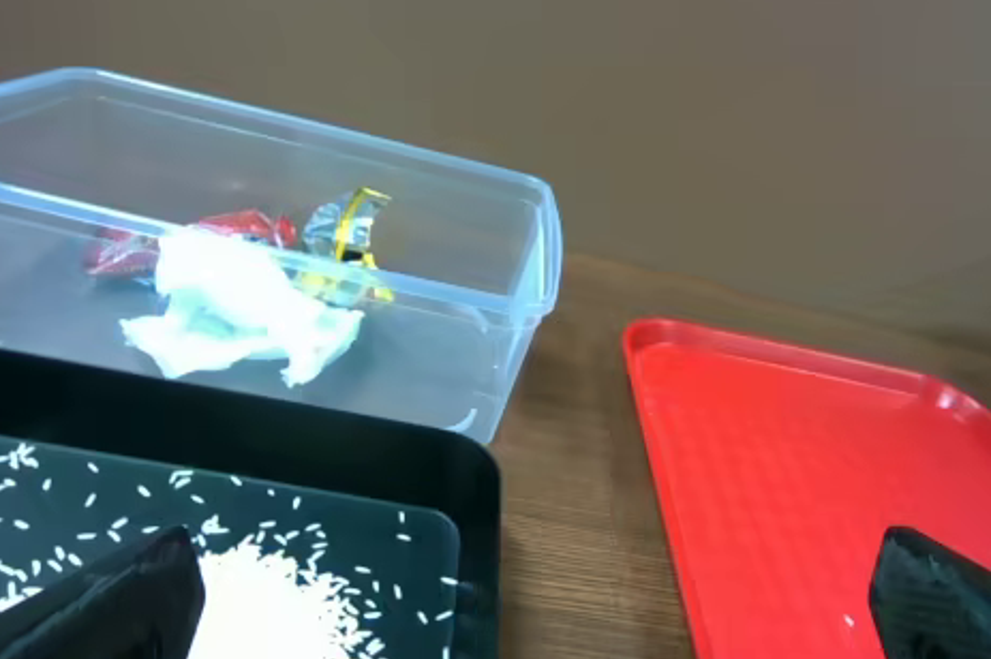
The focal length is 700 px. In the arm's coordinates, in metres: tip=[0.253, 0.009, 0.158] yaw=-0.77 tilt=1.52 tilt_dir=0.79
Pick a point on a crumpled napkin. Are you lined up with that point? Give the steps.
Crumpled napkin: pixel (245, 315)
Going straight down, the gripper lands: below the picture
Error right in the picture ≈ -0.116 m
Error up in the picture ≈ 0.223 m
Picture right, in the arm's axes = (cos(yaw), sin(yaw)) = (cos(-0.77), sin(-0.77)) = (0.718, -0.696)
Picture up, in the arm's axes = (-sin(yaw), cos(yaw)) = (0.696, 0.718)
Move = error right · picture right + error up · picture up = -0.116 · (0.718, -0.696) + 0.223 · (0.696, 0.718) = (0.072, 0.241) m
New position = tip + move = (0.253, 0.009) + (0.072, 0.241) = (0.325, 0.250) m
Length of the move = √(0.072² + 0.241²) = 0.252 m
Lined up (within 0.02 m)? 0.252 ≥ 0.02, so no
